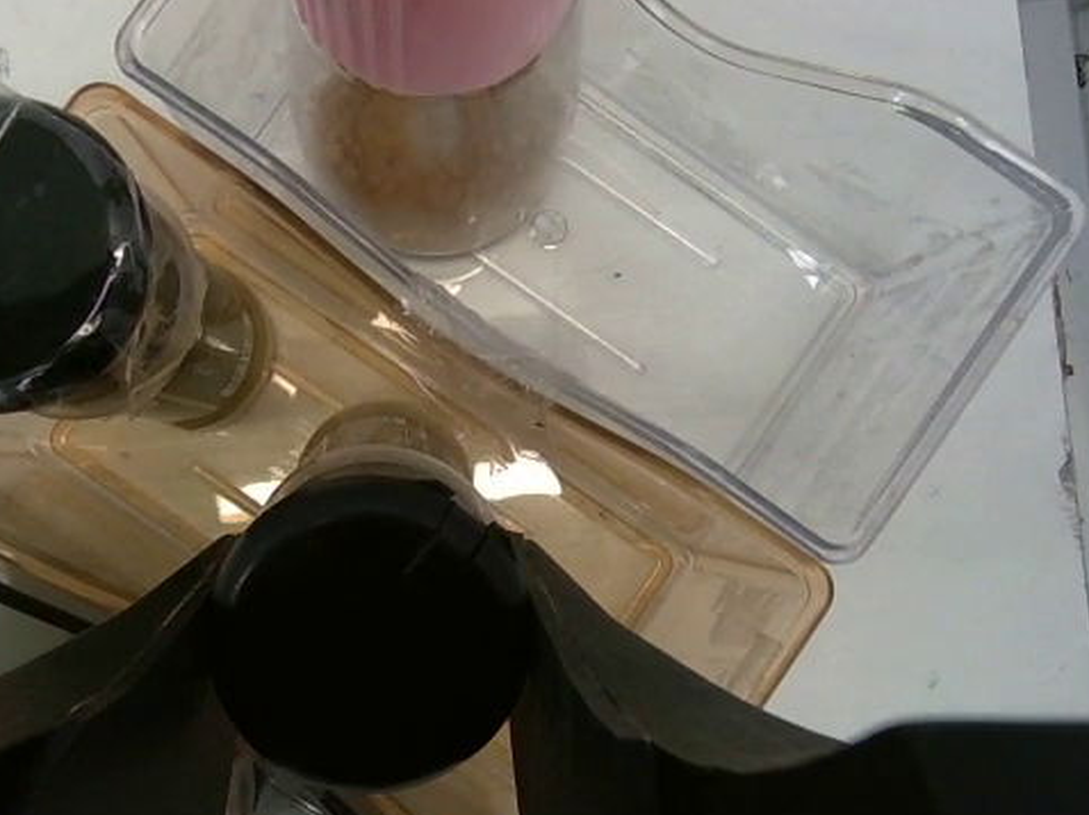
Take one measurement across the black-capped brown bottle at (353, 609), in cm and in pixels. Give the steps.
True size ≈ 4.2 cm
Edges: (215, 676), (507, 535)
Apparent size = √((507 - 215)² + (676 - 535)²) = 324 px
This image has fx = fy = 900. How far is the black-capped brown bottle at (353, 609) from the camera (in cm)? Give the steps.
Distance from the camera = focal length · true size / apparent size = 900 · 4.2 / 324 = 11.7 cm
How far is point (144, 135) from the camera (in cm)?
15.8
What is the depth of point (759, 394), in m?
0.220
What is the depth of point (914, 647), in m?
0.220
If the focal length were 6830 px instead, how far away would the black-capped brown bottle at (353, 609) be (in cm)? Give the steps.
Distance from the camera = focal length · true size / apparent size = 6830 · 4.2 / 324 = 88.5 cm
